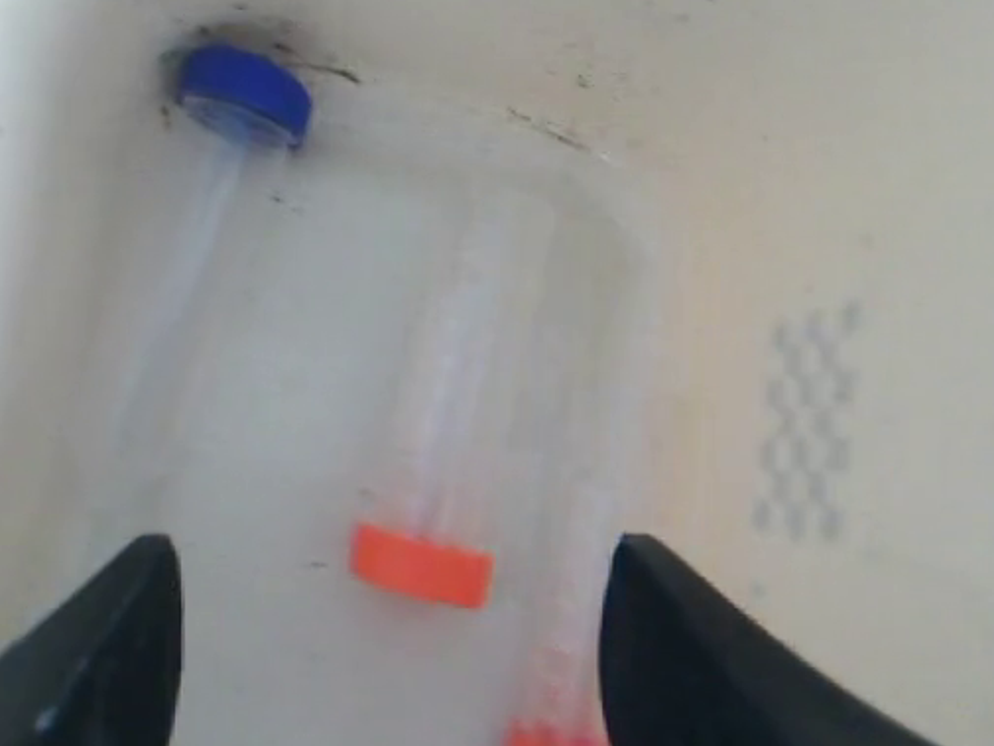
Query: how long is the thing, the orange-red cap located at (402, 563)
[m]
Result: around 0.036 m
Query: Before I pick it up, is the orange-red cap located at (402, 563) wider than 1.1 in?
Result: no
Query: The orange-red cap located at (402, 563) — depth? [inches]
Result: Approximately 9.8 in.
